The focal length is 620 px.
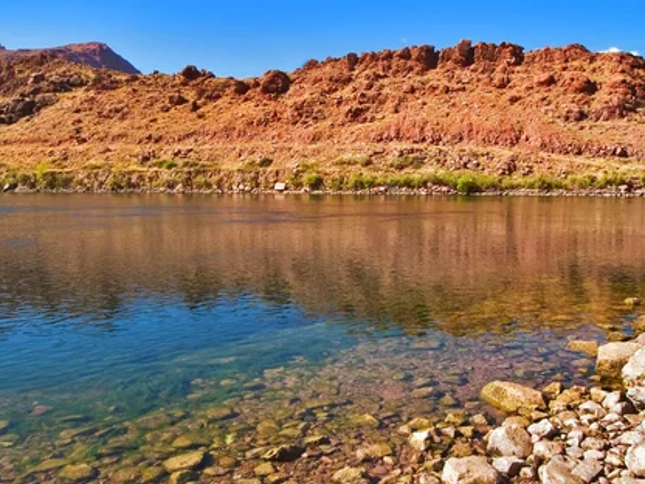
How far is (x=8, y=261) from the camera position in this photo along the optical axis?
2595 centimetres

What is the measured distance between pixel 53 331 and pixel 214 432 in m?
7.82

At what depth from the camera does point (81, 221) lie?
45.0 m

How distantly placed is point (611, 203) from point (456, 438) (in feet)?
201

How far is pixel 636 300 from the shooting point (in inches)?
737

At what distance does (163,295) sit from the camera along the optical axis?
1968 centimetres

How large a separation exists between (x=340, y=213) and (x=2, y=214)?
89.7ft

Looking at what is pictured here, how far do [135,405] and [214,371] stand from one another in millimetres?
2022

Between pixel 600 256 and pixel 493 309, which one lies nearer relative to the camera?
pixel 493 309

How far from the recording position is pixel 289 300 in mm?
18981

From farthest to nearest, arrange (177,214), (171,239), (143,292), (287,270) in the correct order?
(177,214)
(171,239)
(287,270)
(143,292)

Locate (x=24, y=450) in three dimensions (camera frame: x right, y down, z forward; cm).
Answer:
(-425, 297, 903)

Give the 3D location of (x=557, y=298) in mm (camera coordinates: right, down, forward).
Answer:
(7297, 1758, 19110)

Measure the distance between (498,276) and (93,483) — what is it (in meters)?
17.5

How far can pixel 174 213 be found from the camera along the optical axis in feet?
172

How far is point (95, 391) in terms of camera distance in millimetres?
11385

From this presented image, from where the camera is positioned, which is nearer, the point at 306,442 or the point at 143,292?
the point at 306,442

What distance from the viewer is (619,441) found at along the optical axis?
8.37m

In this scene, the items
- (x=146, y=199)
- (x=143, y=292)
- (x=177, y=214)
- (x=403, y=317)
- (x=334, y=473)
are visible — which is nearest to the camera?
(x=334, y=473)

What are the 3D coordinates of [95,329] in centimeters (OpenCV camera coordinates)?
(-564, 217, 1563)

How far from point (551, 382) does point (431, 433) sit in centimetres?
364

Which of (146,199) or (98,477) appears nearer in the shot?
(98,477)

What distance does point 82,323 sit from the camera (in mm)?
16254
